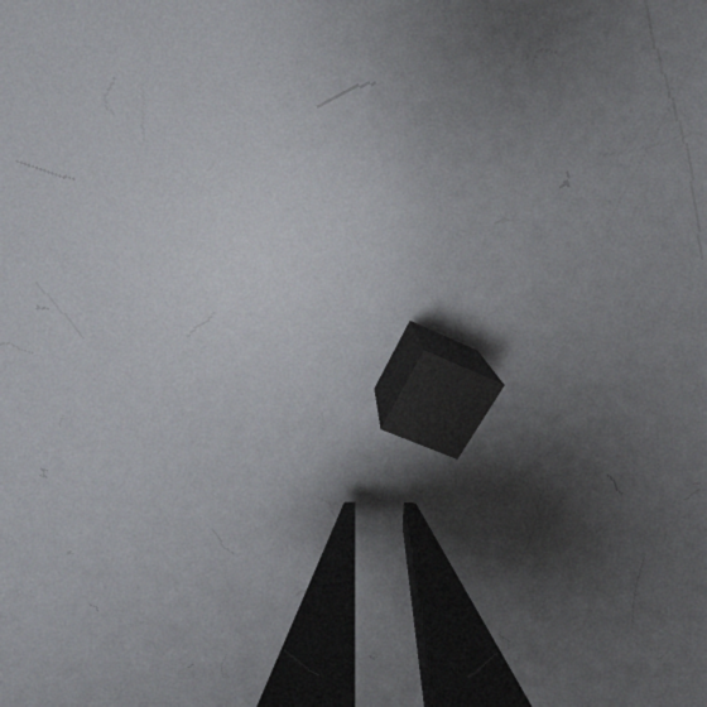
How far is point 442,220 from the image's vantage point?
139 mm

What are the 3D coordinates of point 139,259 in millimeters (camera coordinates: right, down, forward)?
(-66, -29, 141)

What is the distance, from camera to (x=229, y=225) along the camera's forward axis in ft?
0.452

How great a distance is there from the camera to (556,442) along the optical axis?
0.169m

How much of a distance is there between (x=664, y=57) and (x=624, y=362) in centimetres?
9.1

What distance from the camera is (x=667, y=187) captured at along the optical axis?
0.137 m

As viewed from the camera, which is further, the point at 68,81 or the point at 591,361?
the point at 591,361

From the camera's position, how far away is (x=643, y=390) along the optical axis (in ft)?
0.532

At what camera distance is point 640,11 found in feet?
0.396

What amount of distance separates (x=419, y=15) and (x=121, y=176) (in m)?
0.094

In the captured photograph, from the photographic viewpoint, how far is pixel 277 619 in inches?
7.82

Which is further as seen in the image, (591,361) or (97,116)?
(591,361)

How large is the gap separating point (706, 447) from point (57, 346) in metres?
0.236

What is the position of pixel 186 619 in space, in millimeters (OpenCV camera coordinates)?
(-73, 116, 197)

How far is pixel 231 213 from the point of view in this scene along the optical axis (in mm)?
137

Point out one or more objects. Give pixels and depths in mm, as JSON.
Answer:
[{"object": "block", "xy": [434, 390], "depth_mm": 129}]

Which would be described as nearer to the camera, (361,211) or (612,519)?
(361,211)

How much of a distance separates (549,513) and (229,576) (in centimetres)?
13.4
